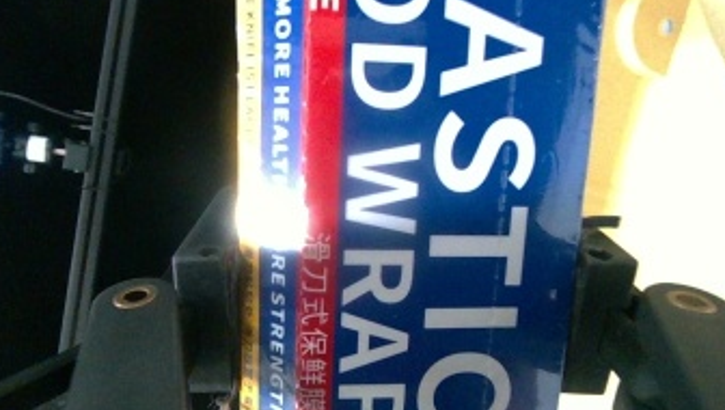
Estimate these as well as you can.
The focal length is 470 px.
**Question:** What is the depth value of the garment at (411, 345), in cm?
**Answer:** I'd need a view that shows the garment, and this one doesn't.

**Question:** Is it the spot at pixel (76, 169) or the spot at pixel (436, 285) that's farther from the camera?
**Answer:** The more distant is the spot at pixel (76, 169).

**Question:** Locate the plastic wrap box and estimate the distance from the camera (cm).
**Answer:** (439, 152), 7.0 cm

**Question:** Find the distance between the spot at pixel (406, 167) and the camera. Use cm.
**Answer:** It's about 7.0 cm away.

